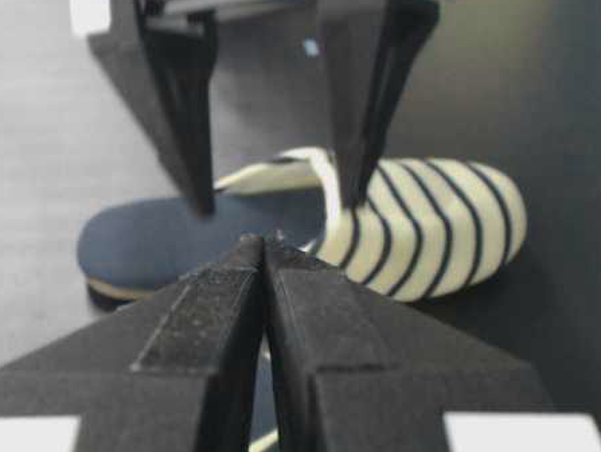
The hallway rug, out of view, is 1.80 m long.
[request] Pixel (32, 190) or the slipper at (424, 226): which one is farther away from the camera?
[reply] pixel (32, 190)
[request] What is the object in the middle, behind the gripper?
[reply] It is a slipper.
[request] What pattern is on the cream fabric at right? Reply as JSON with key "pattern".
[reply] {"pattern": "stripes"}
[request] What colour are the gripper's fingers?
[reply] Black or dark grey
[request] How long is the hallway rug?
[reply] 1.80 m
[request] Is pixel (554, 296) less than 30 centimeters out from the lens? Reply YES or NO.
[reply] NO
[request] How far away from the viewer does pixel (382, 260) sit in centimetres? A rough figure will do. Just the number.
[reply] 46
